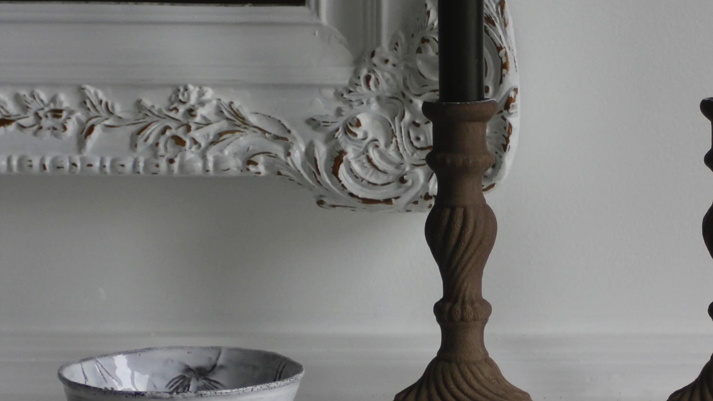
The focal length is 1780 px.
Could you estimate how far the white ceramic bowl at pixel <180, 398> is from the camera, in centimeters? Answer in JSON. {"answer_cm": 88.6}
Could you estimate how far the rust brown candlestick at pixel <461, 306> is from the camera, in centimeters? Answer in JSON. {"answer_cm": 95.0}
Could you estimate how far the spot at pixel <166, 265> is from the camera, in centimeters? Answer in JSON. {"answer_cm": 109.2}
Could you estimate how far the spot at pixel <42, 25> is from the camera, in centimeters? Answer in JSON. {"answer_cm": 106.8}
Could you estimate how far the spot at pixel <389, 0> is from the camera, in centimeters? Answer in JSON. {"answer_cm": 105.2}
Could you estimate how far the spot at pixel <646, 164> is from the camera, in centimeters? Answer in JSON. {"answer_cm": 107.9}
